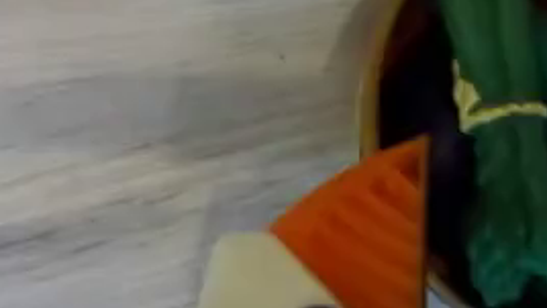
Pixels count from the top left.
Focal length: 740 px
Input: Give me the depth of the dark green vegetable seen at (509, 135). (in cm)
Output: around 20.8 cm
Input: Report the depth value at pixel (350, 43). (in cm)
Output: around 31.1 cm
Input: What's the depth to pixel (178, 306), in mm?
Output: around 290 mm
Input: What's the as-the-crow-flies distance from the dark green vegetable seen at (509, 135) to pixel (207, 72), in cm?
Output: around 13.8 cm
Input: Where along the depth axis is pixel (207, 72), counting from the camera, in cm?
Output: around 30.6 cm
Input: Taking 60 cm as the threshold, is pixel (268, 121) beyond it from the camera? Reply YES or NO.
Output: NO
